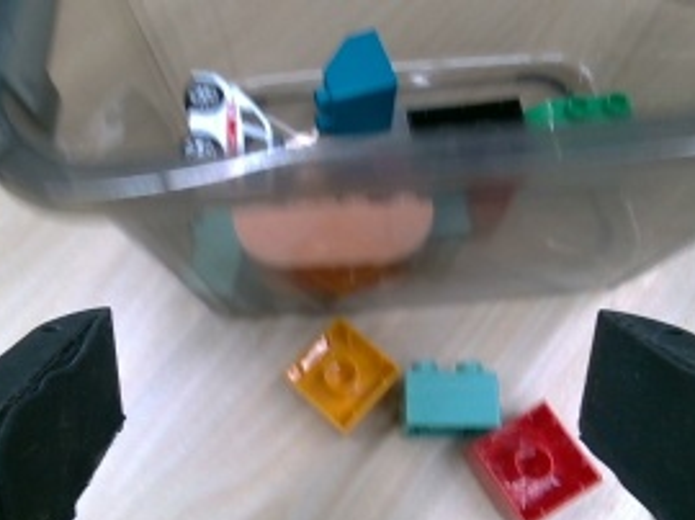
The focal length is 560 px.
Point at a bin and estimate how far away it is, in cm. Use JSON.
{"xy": [397, 214], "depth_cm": 14.4}
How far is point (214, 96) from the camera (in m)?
0.232
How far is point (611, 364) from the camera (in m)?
0.091
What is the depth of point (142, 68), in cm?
22.5
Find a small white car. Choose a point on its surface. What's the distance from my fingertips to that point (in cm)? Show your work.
Where the fingertips would meet: at (348, 346), depth: about 11.4 cm
Small white car: at (230, 132), depth: about 22.6 cm
Forward = object depth - fingertip depth = 22.6 - 11.4 = 11.2 cm
Right of the fingertips: about -3.8 cm
Down from the fingertips: about -7.9 cm
Straight-line distance = sqrt(forward^2 + right^2 + down^2) = sqrt(11.2^2 + (-3.8)^2 + (-7.9)^2) = 14.2 cm
